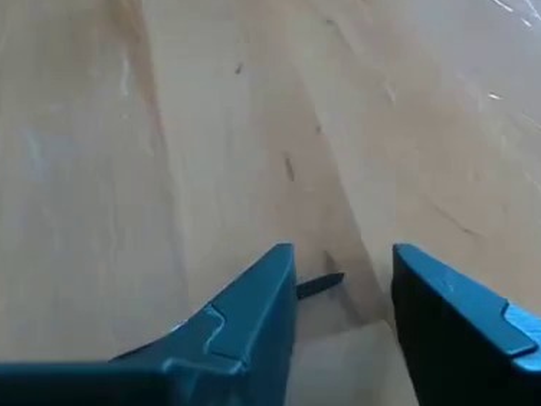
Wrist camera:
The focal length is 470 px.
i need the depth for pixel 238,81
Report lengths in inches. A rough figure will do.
5 in
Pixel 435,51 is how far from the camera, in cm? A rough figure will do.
14 cm
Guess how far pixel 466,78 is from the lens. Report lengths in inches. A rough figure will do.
5 in
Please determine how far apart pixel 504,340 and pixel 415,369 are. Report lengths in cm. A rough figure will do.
3 cm
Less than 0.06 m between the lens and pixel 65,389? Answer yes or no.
Yes
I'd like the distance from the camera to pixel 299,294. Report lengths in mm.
107 mm
